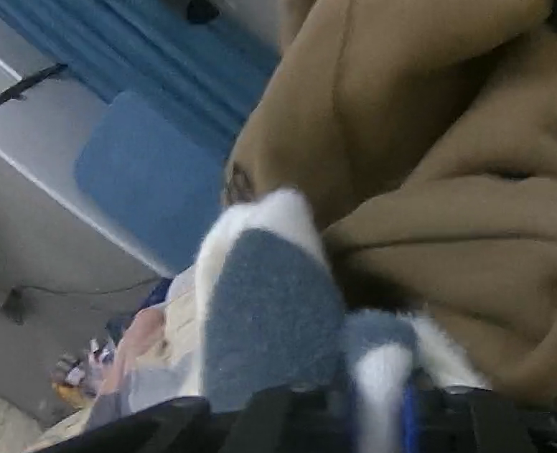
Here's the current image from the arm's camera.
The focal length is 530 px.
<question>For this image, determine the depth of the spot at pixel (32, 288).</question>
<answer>Depth: 176.2 cm.</answer>
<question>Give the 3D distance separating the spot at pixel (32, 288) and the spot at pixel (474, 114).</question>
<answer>~180.8 cm</answer>
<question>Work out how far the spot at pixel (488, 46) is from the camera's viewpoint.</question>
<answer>The spot at pixel (488, 46) sits about 26.9 cm away.</answer>
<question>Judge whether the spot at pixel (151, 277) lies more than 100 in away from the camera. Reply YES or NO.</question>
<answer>NO.</answer>
